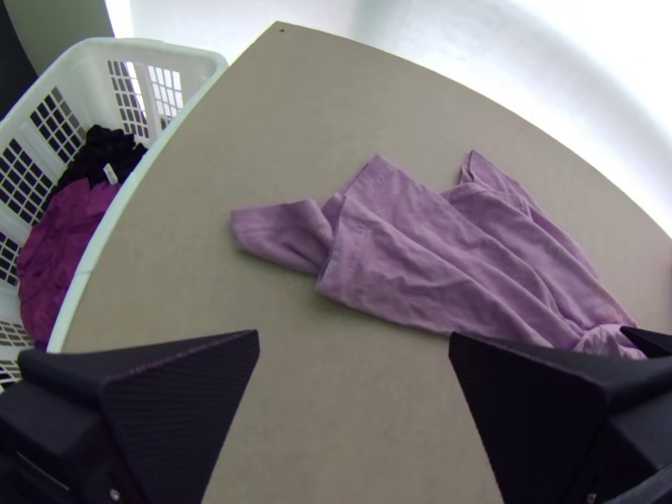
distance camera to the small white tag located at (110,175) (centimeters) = 51.9
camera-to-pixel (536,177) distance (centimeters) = 37.1
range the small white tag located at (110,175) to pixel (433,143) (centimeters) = 59.4
